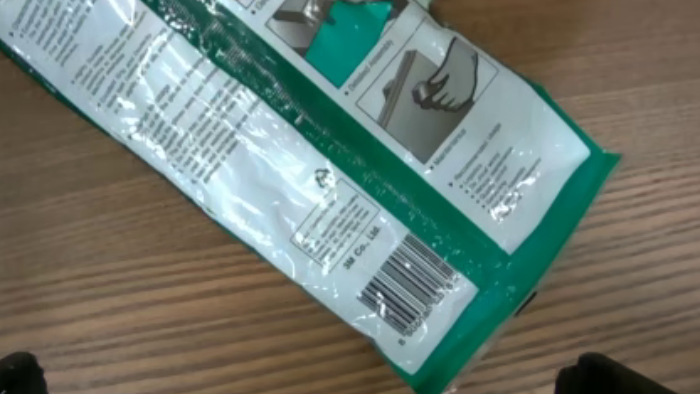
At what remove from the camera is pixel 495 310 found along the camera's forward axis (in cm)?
24.4

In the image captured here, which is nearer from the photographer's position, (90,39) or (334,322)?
(90,39)

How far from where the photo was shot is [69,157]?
0.782 feet

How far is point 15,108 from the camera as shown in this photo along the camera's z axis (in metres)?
0.234

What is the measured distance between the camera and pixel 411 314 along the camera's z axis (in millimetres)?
237

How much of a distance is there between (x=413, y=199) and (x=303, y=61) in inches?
2.83

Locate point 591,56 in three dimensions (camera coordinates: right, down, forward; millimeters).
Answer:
(127, -74, 295)

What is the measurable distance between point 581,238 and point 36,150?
269 mm

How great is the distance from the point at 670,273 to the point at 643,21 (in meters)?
0.136

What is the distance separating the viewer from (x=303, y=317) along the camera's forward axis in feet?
0.846

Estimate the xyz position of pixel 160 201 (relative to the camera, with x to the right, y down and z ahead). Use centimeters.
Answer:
(-8.7, 0.2, 24.6)

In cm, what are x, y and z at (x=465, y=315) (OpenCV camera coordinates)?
(5.0, 5.2, 24.3)

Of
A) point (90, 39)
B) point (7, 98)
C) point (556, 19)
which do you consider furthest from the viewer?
point (556, 19)

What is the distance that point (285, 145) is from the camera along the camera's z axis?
21.9cm

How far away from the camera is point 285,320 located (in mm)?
256

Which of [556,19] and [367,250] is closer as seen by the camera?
[367,250]

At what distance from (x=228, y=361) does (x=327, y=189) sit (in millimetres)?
95

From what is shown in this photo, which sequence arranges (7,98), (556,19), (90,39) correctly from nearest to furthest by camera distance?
(90,39)
(7,98)
(556,19)

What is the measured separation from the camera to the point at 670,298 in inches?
11.79

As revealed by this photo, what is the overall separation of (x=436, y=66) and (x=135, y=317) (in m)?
0.171

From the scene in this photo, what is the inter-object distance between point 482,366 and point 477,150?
11.2 cm

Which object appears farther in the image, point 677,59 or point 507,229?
point 677,59

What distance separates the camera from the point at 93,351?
0.237 m
